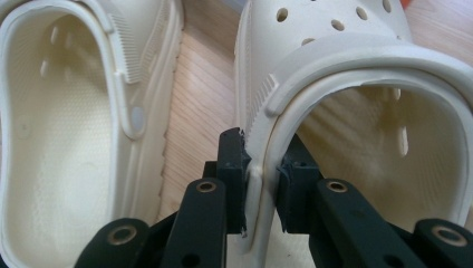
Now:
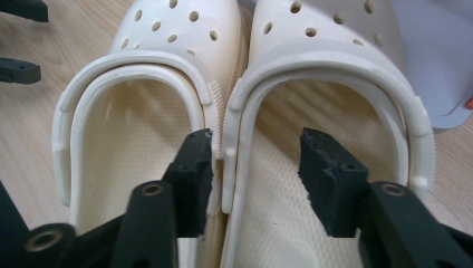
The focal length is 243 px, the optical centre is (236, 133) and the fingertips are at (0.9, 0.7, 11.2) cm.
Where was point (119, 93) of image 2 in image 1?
[57, 52]
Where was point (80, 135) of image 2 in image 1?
[4, 71]
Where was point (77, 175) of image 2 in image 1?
[6, 111]
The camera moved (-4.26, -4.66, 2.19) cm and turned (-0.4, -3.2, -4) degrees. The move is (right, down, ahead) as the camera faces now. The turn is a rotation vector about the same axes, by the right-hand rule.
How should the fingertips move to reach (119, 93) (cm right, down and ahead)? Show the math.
In image 1: (57, 52)
Lens distortion: small
Without the rotation = (57, 52) rotated by (0.4, 3.2, 4) degrees = (83, 42)
Shift in y = 42 - 93 = -51 px
Pixels from centre = 42 - 133 = -91 px
Depth = (focal length · move down - pixels from centre · move ahead) / shift = (243 · (-4.66) - (-91) · 2.19) / (-51) = (-1132.38 - (-199.29)) / (-51) = -933.09 / (-51) = 18.3 cm
Right of the camera = (x - centre x) · depth / focal length = (119 - 236) · 18.3 / 243 = -8.8 cm
Down from the camera = (y - centre y) · depth / focal length = (93 - 133) · 18.3 / 243 = -3.0 cm
Offset = (right, down, depth) - fingertips = (-8.8, -3.0, 18.3) - (0.9, 0.7, 11.2) = (-9.7, -3.7, 7.1) cm
If I closed now, would that point be between the fingertips? no
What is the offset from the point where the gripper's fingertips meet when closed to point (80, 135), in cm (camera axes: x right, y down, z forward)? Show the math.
In image 1: (4, 71)
Lens distortion: small
Without the rotation = (4, 71) rotated by (0.4, 3.2, 4) degrees = (33, 57)
Shift in y = 57 - 135 = -78 px
Pixels from centre = 57 - 133 = -76 px
Depth = (focal length · move down - pixels from centre · move ahead) / shift = (243 · (-4.66) - (-76) · 2.19) / (-78) = (-1132.38 - (-166.44)) / (-78) = -965.94 / (-78) = 12.4 cm
Right of the camera = (x - centre x) · depth / focal length = (80 - 236) · 12.4 / 243 = -8.0 cm
Down from the camera = (y - centre y) · depth / focal length = (135 - 133) · 12.4 / 243 = 0.1 cm
Offset = (right, down, depth) - fingertips = (-8.0, 0.1, 12.4) - (0.9, 0.7, 11.2) = (-8.9, -0.6, 1.2) cm
If I closed now, would that point be between the fingertips? no
